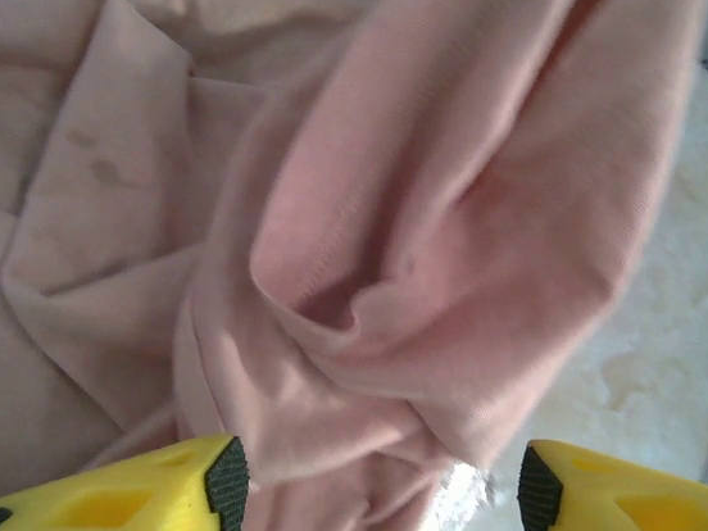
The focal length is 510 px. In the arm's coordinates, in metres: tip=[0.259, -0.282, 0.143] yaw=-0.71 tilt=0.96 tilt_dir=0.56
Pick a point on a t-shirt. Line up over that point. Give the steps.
T-shirt: at (464, 223)
Going straight down, the gripper lands at: (283, 483)
Offset right in the image ≈ 0.035 m
Offset up in the image ≈ 0.072 m
Image right, in the arm's axes = (cos(yaw), sin(yaw)) = (cos(-0.71), sin(-0.71)) = (0.758, -0.652)
Image up, in the arm's axes = (-sin(yaw), cos(yaw)) = (0.652, 0.758)
Move = offset right · image right + offset up · image up = 0.035 · (0.758, -0.652) + 0.072 · (0.652, 0.758) = (0.073, 0.032) m
Target = tip + move = (0.259, -0.282) + (0.073, 0.032) = (0.332, -0.250) m
Distance to move = √(0.073² + 0.032²) = 0.080 m
Lined up already (within 0.02 m)? 0.080 ≥ 0.02, so no
